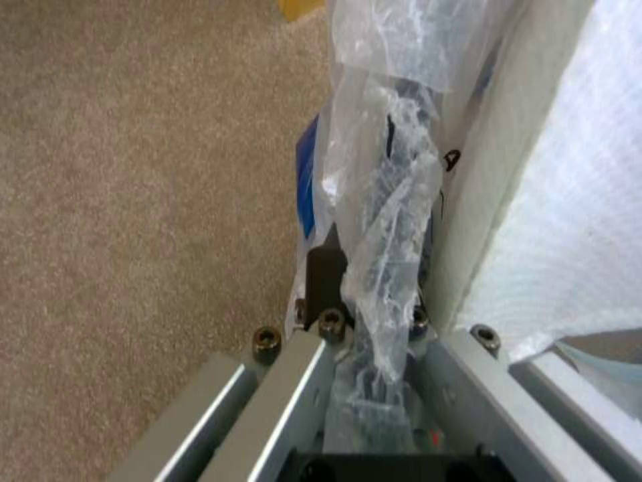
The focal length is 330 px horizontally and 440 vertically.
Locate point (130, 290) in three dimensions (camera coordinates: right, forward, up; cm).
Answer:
(-22.3, 38.0, -4.2)

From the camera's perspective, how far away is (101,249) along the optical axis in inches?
15.14

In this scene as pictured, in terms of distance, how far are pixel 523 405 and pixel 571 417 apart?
11mm

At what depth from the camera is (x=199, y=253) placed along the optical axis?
1.355 ft

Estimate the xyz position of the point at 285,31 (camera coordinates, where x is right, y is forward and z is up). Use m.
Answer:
(-0.057, 0.538, 0.264)

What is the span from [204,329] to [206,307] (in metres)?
0.02

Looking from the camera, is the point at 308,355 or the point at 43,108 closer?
the point at 308,355

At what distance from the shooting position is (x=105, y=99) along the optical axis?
433 millimetres

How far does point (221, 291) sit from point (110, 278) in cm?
12.6

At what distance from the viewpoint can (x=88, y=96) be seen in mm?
429

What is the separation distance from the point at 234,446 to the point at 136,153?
1.459 ft

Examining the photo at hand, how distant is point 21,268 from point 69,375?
0.11 m

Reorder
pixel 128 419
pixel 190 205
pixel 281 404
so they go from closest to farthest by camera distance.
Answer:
pixel 281 404
pixel 128 419
pixel 190 205

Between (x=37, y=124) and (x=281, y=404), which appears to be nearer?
(x=281, y=404)

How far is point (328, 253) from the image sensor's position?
111 mm

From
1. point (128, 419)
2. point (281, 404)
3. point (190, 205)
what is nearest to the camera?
point (281, 404)

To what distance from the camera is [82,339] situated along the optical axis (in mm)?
355

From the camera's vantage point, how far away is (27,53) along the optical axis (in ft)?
1.38

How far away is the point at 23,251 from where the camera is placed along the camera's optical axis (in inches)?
14.43

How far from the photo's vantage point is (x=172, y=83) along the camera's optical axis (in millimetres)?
463

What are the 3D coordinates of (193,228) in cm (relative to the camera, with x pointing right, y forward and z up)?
(-16.3, 41.9, 1.4)

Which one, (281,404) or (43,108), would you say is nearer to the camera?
(281,404)

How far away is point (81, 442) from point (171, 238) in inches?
7.33
